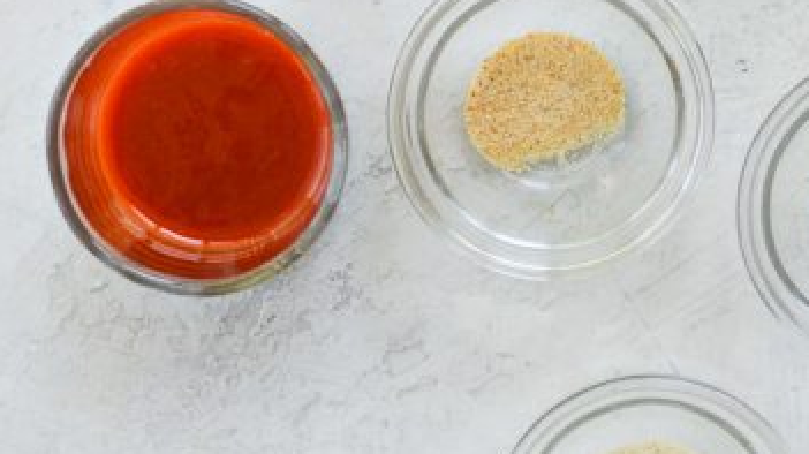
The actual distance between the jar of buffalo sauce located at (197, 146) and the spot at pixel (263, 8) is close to 3.3 cm.
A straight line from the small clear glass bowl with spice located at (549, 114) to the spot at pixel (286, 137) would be 5.5 cm long.
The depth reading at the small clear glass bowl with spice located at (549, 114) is 64.4 cm.
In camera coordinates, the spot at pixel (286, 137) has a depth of 62.2 cm.
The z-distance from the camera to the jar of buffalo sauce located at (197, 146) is 62.3 cm.
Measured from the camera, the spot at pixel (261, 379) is 63.8 cm away.
